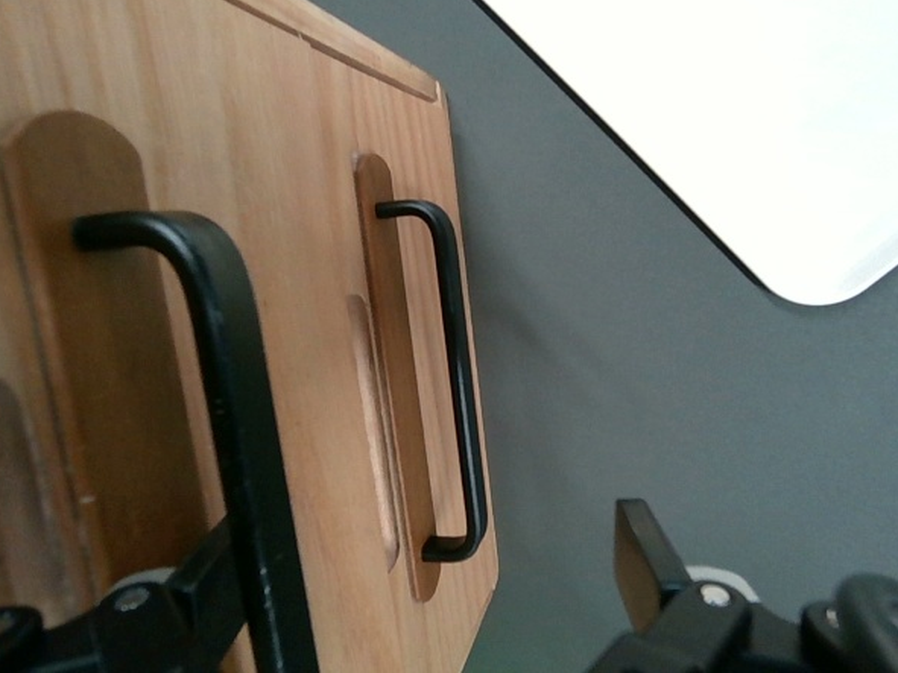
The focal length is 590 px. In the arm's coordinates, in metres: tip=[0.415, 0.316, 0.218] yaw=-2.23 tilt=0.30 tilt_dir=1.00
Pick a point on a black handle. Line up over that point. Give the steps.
Black handle: pixel (441, 547)
Spot straight below the gripper: (566, 336)
Gap right in the picture ≈ -0.040 m
Gap up in the picture ≈ -0.078 m
Picture right, in the arm's axes = (cos(yaw), sin(yaw)) = (cos(-2.23), sin(-2.23)) = (-0.612, -0.790)
Picture up, in the arm's axes = (-sin(yaw), cos(yaw)) = (0.790, -0.612)
Move = gap right * picture right + gap up * picture up = -0.040 * (-0.612, -0.790) + (-0.078) * (0.790, -0.612) = (-0.037, 0.079) m
Goal = tip + move = (0.415, 0.316) + (-0.037, 0.079) = (0.378, 0.395) m
Distance to move = sqrt((-0.037)^2 + 0.079^2) = 0.087 m
Already lined up (within 0.02 m)? 0.087 >= 0.02, so no
